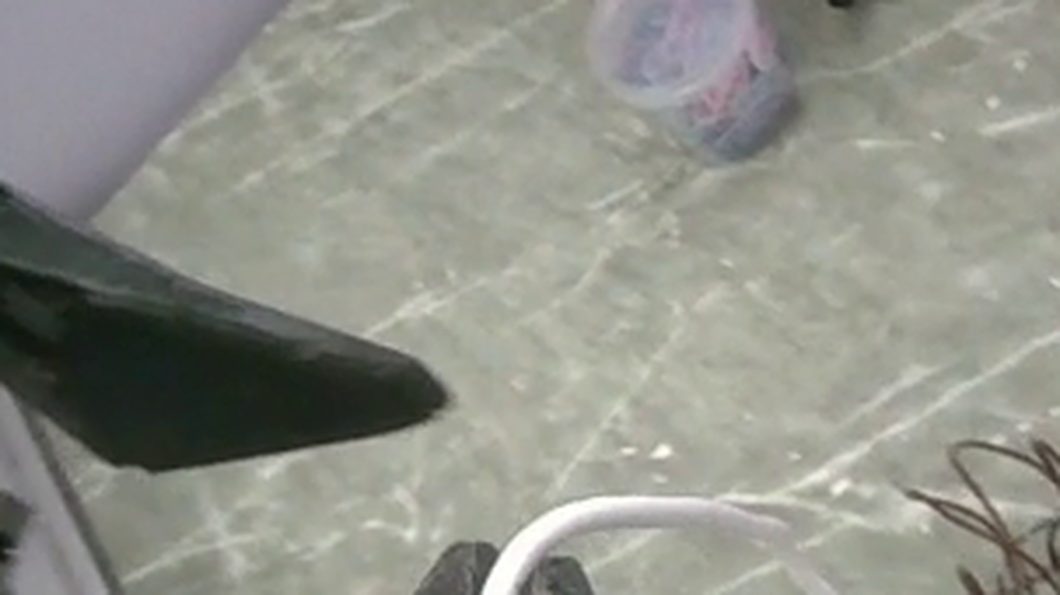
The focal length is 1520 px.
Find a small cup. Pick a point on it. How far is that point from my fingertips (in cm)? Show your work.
Where the fingertips would meet: pixel (517, 583), depth ≈ 14.9 cm
Small cup: pixel (694, 50), depth ≈ 52.2 cm
Ahead = object depth - fingertip depth = 52.2 - 14.9 = 37.3 cm
Right of the fingertips ≈ 4.6 cm
Down from the fingertips ≈ -13.6 cm
Total distance = √(ahead² + right² + down²) = √(37.3² + 4.6² + (-13.6)²) = 40.0 cm
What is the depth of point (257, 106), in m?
0.689
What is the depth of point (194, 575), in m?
0.619
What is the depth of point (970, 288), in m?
0.494
